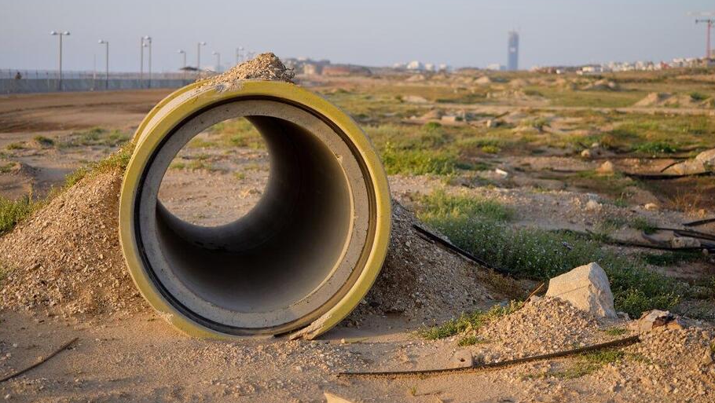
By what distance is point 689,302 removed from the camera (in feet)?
28.6

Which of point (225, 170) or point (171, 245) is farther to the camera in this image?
point (225, 170)

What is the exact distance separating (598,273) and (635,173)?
12511 mm

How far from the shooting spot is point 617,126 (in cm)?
3053

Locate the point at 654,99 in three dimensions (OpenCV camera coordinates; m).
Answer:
(17.48, -6.01, 48.15)

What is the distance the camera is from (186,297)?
6.95 m

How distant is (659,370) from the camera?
582 cm

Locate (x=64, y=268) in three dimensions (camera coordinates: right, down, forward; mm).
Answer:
(-2699, 614, 7581)

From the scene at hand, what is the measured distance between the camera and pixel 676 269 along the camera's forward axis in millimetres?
10377

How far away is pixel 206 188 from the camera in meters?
14.8

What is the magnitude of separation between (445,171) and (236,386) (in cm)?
1172

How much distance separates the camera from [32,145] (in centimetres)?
2133

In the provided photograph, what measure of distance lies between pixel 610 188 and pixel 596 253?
7.22 meters

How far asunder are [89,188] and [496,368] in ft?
14.8

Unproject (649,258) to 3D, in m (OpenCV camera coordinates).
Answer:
(3.80, 0.75, 10.69)

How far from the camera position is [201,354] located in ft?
21.0

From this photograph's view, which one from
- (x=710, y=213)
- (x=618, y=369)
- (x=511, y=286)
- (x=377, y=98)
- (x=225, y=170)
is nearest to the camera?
(x=618, y=369)

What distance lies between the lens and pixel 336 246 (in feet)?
25.3

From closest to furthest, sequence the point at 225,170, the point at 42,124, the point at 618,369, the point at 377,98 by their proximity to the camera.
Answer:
the point at 618,369
the point at 225,170
the point at 42,124
the point at 377,98

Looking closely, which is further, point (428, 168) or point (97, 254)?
point (428, 168)

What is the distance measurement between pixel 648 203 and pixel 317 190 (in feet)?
26.3

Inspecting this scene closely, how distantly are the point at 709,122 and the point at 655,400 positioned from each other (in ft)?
88.9

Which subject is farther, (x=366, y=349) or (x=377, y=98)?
(x=377, y=98)
